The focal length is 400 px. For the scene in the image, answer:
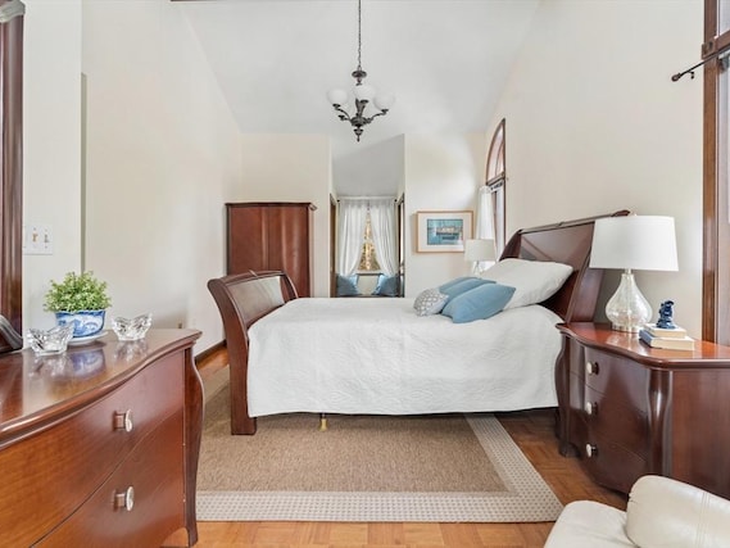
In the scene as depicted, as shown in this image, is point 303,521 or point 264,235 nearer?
point 303,521

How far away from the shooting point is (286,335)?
2.37 metres

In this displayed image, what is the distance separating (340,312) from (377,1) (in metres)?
2.99

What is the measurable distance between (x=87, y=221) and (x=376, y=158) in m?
4.62

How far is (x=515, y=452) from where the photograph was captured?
2158 mm

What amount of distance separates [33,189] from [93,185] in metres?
1.45

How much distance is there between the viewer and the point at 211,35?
407 centimetres

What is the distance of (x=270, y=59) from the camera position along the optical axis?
441 cm

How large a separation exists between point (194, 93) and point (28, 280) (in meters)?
3.32

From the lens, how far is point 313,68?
4524 millimetres

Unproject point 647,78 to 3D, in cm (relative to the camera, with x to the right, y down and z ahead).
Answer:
(157, -108, 226)

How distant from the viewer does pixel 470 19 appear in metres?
3.94

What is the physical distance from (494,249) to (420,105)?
2.06m

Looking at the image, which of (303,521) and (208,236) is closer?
(303,521)

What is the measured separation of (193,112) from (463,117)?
329cm

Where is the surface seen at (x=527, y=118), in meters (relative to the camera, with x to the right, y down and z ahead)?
(1.60, -1.53, 4.00)

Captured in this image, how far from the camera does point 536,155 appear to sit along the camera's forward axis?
3784 millimetres

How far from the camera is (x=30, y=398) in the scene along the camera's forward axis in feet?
2.43

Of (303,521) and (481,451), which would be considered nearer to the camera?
(303,521)

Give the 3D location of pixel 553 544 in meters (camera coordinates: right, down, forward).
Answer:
(0.44, 0.63, 0.95)

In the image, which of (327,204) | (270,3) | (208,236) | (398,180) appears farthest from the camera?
(398,180)

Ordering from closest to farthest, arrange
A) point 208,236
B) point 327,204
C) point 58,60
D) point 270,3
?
point 58,60 < point 270,3 < point 208,236 < point 327,204

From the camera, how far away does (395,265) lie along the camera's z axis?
25.5 ft
